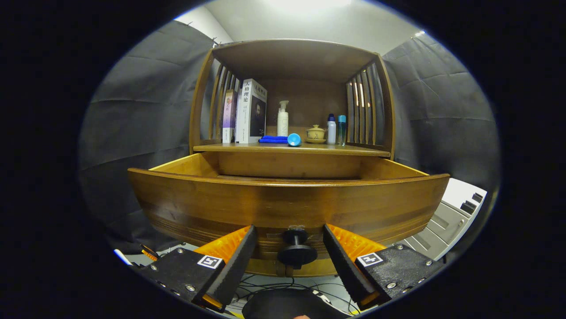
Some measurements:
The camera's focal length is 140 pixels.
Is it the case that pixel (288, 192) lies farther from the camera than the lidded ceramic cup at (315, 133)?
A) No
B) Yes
A) No
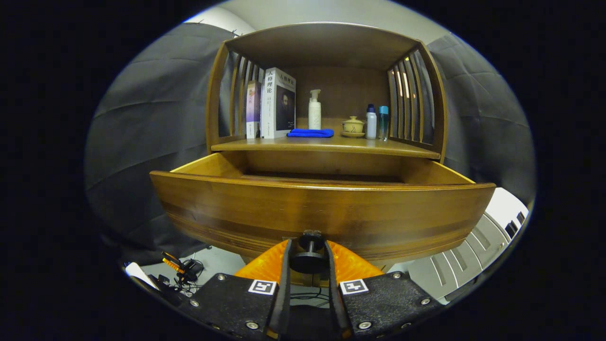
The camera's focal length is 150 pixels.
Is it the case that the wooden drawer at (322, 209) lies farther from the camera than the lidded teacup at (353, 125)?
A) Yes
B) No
B) No
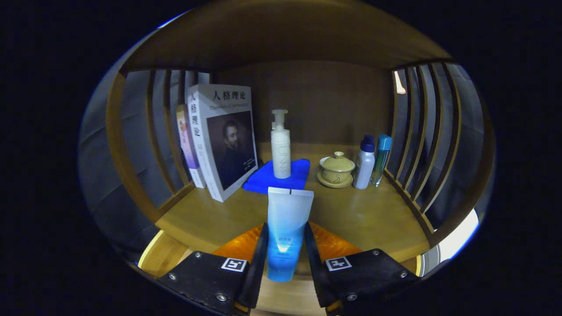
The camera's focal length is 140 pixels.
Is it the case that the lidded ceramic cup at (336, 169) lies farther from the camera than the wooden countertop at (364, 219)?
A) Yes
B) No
A) Yes
